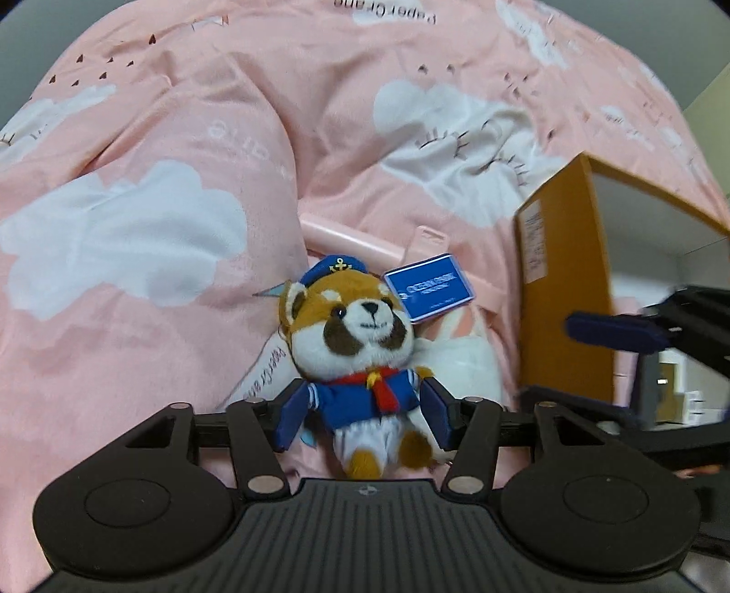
[request] Say which is more distant from the camera: pixel <638, 434> or pixel <197, 239>. Answer in a sentence.
[reply] I'd go with pixel <197, 239>.
[request] is pixel <617, 98> more distant from the lens than pixel <232, 173>
[reply] yes
[request] How far back from the lens is pixel <264, 144>? Tell me briefly.
[reply] Depth: 203 mm.
[request] Which sits further from the lens, pixel <470, 34> or pixel <451, 141>? Answer in a sentence.
[reply] Pixel <470, 34> is further away.
